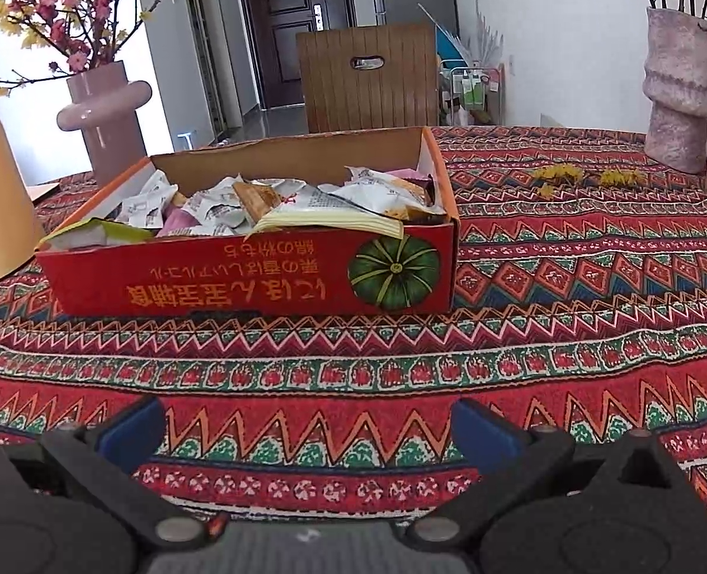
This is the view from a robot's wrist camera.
which farther the spot at column 264, row 39 vs the pale yellow-edged packet at column 338, row 220	spot at column 264, row 39
true distance the pale yellow-edged packet at column 338, row 220 to the spot at column 643, row 190 (metres)	0.42
distance between the spot at column 473, row 52 and the spot at column 598, row 3 (metres)	1.57
the spot at column 178, row 381–the spot at column 264, row 39 distance (metres)	4.84
the spot at column 643, row 190 camera range (metres)	0.45
the spot at column 415, row 143 camera range (metres)	0.45
the spot at column 598, row 3 z-depth (metres)	0.84
distance from the spot at column 266, row 413 to the spot at column 415, row 143 (metres)	0.33
